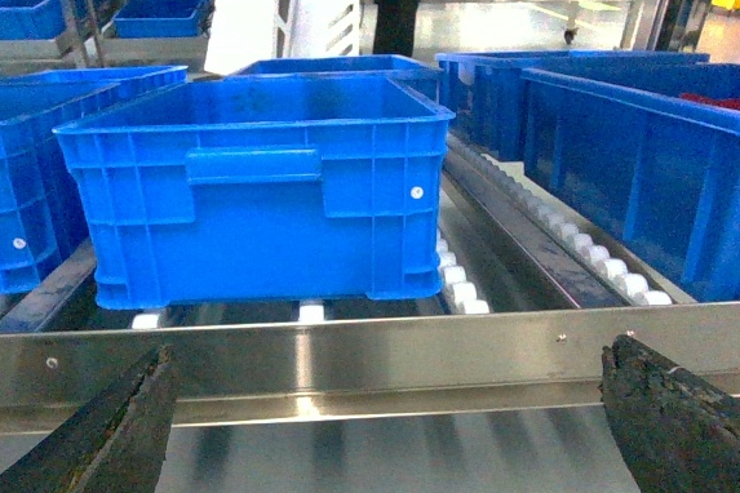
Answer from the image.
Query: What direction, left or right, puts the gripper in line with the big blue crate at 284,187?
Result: Left.
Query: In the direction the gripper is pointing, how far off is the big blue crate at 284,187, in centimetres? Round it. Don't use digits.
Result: Thirty-one centimetres.
